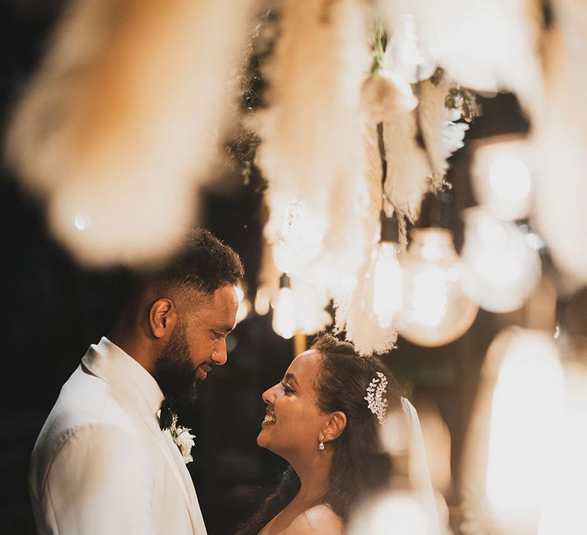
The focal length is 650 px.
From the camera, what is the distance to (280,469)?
2852 millimetres

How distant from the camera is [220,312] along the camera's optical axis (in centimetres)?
217

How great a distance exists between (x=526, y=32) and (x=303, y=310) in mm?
1292

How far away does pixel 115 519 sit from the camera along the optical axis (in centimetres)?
171

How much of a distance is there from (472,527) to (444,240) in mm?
1473

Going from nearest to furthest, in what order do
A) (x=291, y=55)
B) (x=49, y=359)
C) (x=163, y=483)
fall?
(x=163, y=483) < (x=291, y=55) < (x=49, y=359)

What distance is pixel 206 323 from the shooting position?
2137 millimetres

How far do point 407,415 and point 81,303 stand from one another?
3320 millimetres

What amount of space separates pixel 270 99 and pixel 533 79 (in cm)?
96

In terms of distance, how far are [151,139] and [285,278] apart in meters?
0.74

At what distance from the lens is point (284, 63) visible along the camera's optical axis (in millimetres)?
2348

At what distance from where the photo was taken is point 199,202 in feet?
8.85

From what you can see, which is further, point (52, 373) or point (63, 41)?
point (52, 373)

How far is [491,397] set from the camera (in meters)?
3.79

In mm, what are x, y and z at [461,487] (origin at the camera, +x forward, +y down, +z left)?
(4094, 1387, -1059)

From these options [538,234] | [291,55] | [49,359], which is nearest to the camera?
[291,55]

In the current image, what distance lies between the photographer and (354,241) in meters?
2.52

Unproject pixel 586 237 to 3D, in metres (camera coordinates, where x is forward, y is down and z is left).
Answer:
(2.62, -0.12, -1.18)

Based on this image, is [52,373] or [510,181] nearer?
[510,181]

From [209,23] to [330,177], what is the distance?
0.70 meters

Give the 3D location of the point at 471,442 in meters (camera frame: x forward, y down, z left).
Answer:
(4.66, 1.25, -1.28)

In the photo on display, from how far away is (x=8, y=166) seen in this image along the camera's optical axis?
2.59 meters

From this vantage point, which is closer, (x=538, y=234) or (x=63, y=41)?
(x=63, y=41)
